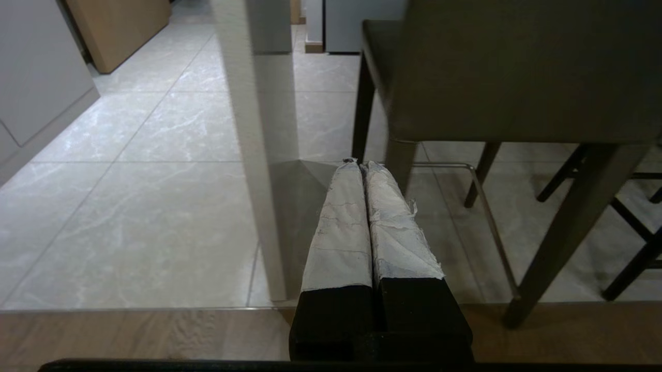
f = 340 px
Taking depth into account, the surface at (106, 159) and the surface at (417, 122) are 50.6 in apart.
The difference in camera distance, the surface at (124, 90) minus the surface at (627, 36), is 53.4 in.
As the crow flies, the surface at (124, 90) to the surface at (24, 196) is 31.6 in.
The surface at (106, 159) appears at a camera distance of 50.1 in.
